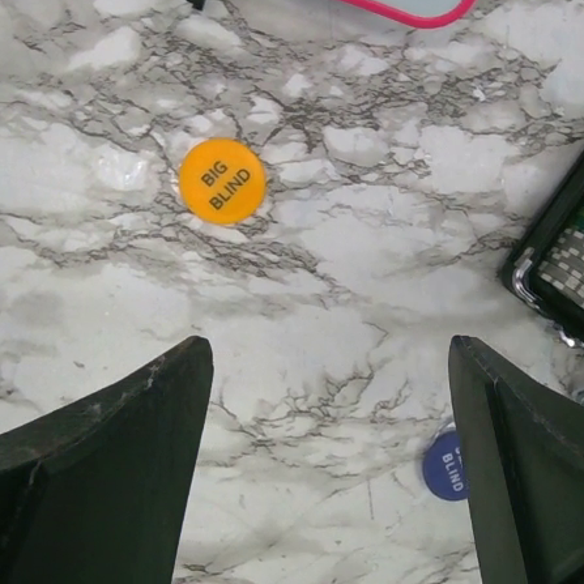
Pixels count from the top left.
**Along the viewing direction, how far away is the blue button at pixel column 442, row 467? Use inches. Round it.**
Approximately 15 inches.

**open gripper how much for the orange big-blind button at pixel column 222, row 178? Use inches. Round it.**
Approximately 2 inches.

**Depth of the orange big-blind button at pixel column 222, row 178 from the viewer? Use inches. Round it.**
Approximately 13 inches.

